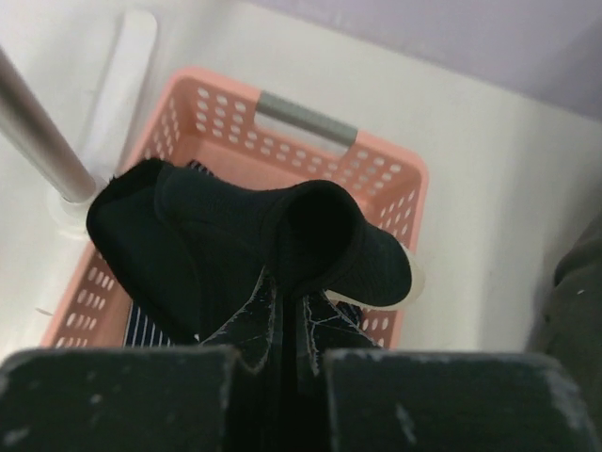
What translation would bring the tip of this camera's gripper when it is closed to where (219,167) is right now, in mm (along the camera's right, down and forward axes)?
(-69, -70, 216)

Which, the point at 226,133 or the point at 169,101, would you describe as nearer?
the point at 169,101

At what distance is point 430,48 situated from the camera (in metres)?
0.449

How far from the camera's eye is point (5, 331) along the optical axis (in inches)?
11.42

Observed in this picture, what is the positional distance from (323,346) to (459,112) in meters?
0.444

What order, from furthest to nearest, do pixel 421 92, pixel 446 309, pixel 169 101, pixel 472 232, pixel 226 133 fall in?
pixel 421 92
pixel 472 232
pixel 446 309
pixel 226 133
pixel 169 101

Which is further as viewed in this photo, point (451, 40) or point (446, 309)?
point (451, 40)

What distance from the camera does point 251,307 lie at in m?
0.101

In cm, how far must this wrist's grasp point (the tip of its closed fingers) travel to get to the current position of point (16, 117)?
15.0

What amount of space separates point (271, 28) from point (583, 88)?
0.360 meters

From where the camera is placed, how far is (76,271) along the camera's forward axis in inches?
9.30

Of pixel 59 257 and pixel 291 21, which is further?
pixel 291 21

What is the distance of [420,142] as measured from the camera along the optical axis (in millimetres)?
432

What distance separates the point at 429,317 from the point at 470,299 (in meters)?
0.050

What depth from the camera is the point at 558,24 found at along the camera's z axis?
0.397 metres

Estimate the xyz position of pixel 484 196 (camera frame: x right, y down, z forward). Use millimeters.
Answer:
(195, -31, 433)

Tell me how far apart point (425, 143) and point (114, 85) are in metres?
0.307

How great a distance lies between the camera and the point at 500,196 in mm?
439

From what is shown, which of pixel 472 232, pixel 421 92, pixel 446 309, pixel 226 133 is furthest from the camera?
pixel 421 92

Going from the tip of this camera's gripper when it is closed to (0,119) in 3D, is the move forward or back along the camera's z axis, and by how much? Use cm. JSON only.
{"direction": "forward", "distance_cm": 3.4}

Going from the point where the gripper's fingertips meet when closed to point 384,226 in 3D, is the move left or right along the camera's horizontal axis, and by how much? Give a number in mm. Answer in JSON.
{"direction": "right", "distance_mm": 76}

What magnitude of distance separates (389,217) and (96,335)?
25.2 centimetres

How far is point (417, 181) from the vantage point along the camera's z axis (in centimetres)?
32.5

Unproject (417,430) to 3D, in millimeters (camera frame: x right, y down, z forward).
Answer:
(9, 15, 31)

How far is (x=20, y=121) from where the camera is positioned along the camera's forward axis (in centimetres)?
18.9

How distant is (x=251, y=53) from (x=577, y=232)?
1.317 feet

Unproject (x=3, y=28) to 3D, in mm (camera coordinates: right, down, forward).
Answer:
(-262, -173, 351)
